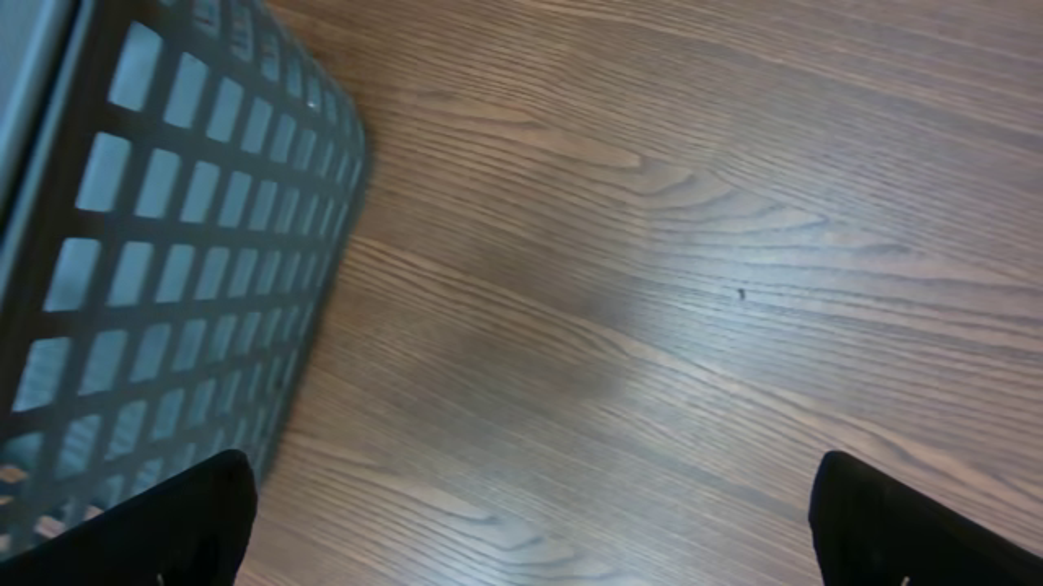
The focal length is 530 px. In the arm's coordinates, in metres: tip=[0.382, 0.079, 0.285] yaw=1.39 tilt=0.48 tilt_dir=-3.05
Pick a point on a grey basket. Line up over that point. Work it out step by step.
Grey basket: at (183, 178)
Where the gripper would land: (579, 343)
Error right in the picture: about -0.155 m
Error up in the picture: about 0.080 m
Picture right, in the arm's axes = (cos(yaw), sin(yaw)) = (cos(1.39), sin(1.39)) = (0.180, 0.984)
Picture up, in the arm's axes = (-sin(yaw), cos(yaw)) = (-0.984, 0.180)
Move = error right * picture right + error up * picture up = -0.155 * (0.180, 0.984) + 0.080 * (-0.984, 0.180) = (-0.107, -0.138) m
Goal = tip + move = (0.382, 0.079) + (-0.107, -0.138) = (0.275, -0.059) m
Length of the move = sqrt((-0.107)^2 + (-0.138)^2) = 0.175 m
Already lined up (within 0.02 m)? 0.175 >= 0.02, so no
